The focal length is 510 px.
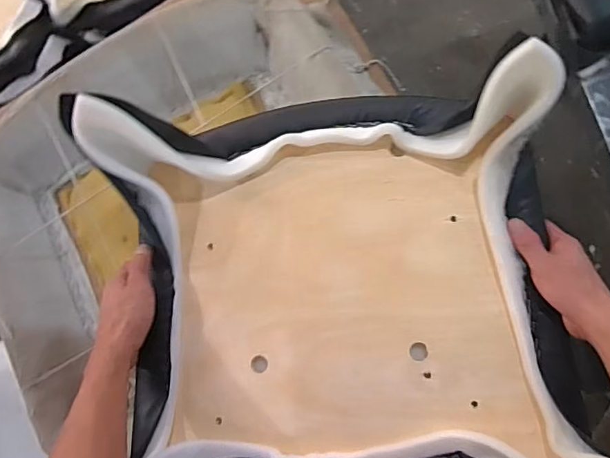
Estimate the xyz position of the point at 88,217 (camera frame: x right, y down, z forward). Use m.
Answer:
(-0.292, -0.012, 0.710)

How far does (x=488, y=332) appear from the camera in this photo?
0.496m

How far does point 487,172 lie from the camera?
50.9 centimetres

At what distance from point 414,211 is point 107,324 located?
339mm

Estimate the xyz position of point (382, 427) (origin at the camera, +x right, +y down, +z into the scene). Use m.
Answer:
(0.079, 0.202, 0.493)

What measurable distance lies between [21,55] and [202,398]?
1.407 meters

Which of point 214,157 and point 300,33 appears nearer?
point 214,157

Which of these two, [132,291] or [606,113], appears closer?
[132,291]

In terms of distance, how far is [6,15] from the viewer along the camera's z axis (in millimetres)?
1639

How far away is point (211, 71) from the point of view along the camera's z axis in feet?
2.347

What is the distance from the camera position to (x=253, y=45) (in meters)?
0.700

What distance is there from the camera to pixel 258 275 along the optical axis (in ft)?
1.820

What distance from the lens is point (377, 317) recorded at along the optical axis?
0.516 m

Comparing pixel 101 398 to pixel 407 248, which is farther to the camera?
pixel 407 248

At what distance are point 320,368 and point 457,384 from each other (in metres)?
0.141

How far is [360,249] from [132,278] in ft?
0.810

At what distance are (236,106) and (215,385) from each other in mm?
363

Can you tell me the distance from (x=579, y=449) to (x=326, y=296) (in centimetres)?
28.2

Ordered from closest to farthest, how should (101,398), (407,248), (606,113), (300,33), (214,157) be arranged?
(101,398) < (407,248) < (214,157) < (300,33) < (606,113)

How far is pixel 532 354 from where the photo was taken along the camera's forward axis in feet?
1.569

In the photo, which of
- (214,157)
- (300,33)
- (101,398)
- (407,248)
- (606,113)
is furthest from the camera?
(606,113)

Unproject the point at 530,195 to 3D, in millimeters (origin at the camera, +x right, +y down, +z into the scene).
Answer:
(239, -34, 526)

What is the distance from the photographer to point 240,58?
2.326 feet
